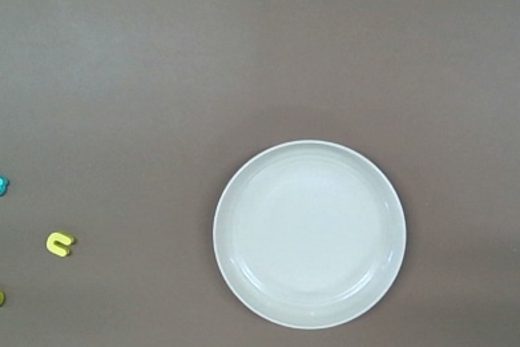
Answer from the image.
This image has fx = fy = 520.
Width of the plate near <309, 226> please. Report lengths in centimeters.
19.8 cm
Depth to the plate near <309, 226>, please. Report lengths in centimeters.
54.6 cm
